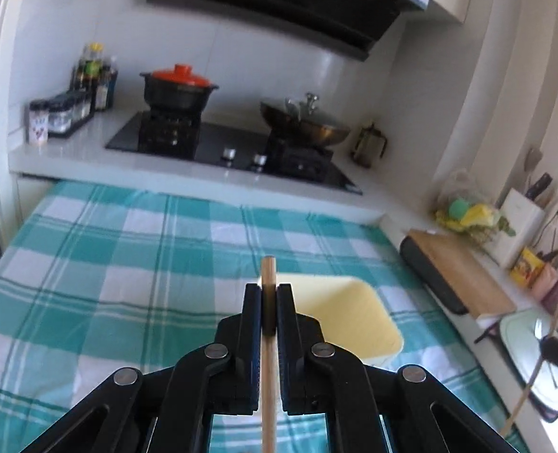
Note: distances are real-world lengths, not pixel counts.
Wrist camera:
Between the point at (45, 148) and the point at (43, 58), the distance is 26.4 cm.
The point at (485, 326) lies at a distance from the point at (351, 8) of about 105.5 cm.
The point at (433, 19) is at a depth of 83.4 cm.
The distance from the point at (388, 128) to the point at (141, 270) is 111.0 cm.
